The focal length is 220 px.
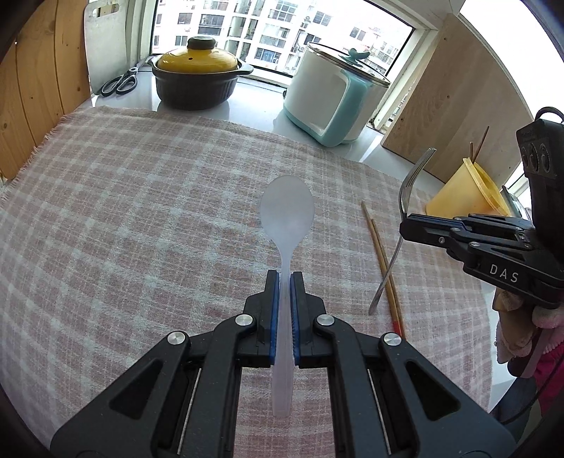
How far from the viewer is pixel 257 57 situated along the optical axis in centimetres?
42.6

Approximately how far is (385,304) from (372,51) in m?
0.553

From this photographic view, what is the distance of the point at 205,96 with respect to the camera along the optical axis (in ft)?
0.972

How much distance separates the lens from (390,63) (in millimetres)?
393

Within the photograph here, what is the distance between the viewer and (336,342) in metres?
0.066

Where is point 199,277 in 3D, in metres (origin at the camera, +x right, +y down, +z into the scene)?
(-0.076, 0.050, 0.182)

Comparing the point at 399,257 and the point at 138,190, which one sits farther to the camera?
the point at 399,257

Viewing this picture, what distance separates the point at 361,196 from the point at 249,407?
1.006 feet

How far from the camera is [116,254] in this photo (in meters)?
0.163

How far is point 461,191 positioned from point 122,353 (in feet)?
1.600

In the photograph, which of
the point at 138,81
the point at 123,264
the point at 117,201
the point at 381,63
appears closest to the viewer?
the point at 123,264

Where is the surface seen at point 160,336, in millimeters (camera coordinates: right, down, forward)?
(-102, 95, 142)

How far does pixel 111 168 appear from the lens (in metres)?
0.206

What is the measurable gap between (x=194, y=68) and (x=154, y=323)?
334mm

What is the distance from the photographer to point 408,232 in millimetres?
148

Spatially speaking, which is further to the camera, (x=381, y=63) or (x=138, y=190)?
(x=381, y=63)

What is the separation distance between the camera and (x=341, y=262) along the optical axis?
239mm

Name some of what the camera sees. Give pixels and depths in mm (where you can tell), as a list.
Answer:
- yellow-lidded black pot (197, 81): 260 mm
- yellow cup (465, 193): 260 mm
- metal fork (394, 256)
- scissors (120, 82)
- pink checked cloth (141, 218): 191 mm
- translucent plastic spoon (286, 225): 138 mm
